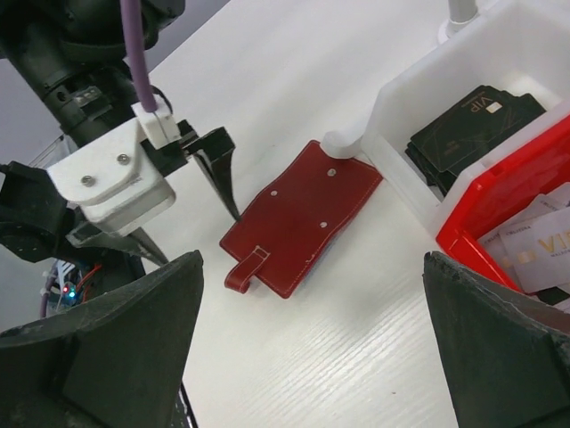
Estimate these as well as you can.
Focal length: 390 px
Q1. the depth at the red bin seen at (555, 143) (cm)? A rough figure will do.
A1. About 24 centimeters.

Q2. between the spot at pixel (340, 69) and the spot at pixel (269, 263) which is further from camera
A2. The spot at pixel (340, 69).

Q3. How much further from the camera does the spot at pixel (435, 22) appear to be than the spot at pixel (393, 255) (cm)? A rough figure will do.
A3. About 9 centimeters.

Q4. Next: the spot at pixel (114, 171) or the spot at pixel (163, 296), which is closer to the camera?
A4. The spot at pixel (163, 296).

